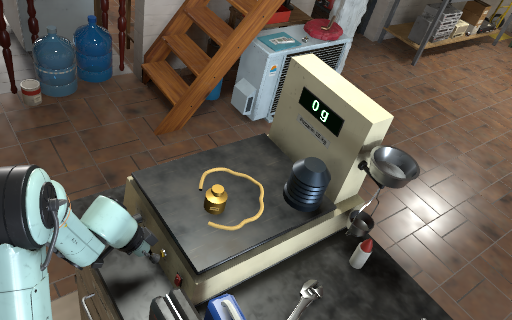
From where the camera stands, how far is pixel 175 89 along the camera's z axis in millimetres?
3036

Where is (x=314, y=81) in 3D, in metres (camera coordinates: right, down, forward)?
(0.159, -0.213, 1.158)

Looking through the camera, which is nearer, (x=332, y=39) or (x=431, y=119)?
(x=332, y=39)

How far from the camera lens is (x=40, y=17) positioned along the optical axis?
3.191 m

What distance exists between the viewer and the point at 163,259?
1.066m

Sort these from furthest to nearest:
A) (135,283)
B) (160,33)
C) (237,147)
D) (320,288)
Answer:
(160,33) → (237,147) → (320,288) → (135,283)

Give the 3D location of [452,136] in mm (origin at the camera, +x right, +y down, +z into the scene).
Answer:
(1732, -207, 3761)

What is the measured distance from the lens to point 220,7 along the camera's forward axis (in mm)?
3347

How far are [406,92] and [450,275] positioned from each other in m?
2.135

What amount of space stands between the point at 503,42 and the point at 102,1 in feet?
17.350

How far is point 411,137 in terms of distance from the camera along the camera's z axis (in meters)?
3.609

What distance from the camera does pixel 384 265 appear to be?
1.245m

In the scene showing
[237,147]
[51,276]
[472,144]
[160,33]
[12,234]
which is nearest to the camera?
[12,234]

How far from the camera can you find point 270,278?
1.130 meters

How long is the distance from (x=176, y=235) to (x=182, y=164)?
0.245 metres

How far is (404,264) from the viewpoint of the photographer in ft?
8.391

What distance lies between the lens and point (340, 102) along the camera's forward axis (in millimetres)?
1104

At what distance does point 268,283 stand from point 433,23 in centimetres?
408.4

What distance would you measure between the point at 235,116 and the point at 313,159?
222.0 centimetres

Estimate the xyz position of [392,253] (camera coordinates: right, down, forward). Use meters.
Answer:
(0.832, 0.570, 2.602)

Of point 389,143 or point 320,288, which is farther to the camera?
point 389,143

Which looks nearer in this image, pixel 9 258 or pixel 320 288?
pixel 9 258

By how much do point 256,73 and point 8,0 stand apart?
199.9 centimetres
